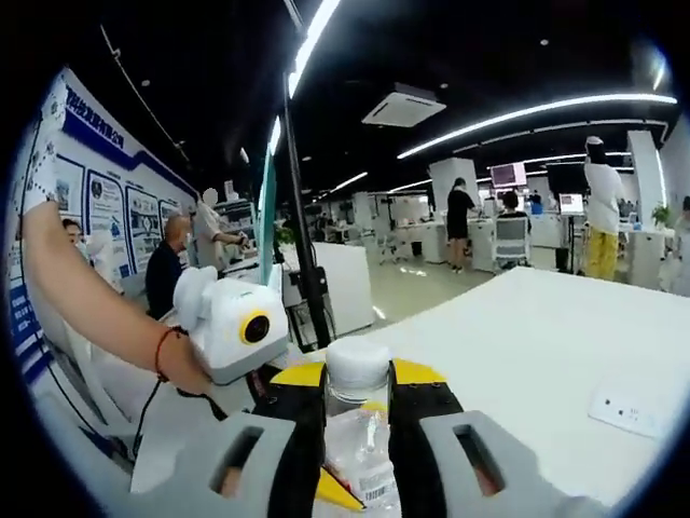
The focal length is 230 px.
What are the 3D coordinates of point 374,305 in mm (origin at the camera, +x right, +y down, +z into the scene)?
(215, 504, 2585)

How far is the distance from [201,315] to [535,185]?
6155 millimetres

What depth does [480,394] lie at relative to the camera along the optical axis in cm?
24.4

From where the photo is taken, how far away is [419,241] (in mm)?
4457

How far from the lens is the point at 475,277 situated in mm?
2937

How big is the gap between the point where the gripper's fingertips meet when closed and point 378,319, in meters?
2.136

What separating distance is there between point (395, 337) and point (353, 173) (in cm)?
531.8

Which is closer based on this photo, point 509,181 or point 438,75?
point 438,75

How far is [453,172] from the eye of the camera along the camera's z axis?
472.4cm

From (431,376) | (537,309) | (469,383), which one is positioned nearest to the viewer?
(431,376)

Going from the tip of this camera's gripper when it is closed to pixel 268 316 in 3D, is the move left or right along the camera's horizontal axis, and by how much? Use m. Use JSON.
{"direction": "left", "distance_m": 0.076}

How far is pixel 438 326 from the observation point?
18.39 inches

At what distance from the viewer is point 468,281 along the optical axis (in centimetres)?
284.9

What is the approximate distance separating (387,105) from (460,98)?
122.3cm

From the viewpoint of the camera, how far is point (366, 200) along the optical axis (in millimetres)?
5363

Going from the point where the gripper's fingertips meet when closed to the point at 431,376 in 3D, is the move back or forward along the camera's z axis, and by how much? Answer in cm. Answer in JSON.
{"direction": "back", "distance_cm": 3.6}

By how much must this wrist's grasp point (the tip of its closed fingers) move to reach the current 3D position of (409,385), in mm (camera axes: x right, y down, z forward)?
(11, -3, -43)

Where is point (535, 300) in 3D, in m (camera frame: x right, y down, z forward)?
(0.472, 0.101, 0.456)

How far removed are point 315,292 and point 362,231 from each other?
483.0 cm

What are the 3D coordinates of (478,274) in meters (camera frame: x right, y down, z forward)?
(1.811, 0.185, 3.031)

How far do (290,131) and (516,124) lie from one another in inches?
206.23

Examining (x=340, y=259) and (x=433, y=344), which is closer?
(x=433, y=344)

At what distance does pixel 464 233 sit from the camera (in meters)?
3.085

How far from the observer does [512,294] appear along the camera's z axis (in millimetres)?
532

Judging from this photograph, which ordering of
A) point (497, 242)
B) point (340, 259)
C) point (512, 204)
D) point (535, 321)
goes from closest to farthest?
point (535, 321)
point (340, 259)
point (512, 204)
point (497, 242)

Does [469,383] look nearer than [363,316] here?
Yes

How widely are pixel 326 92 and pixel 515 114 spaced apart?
3215 millimetres
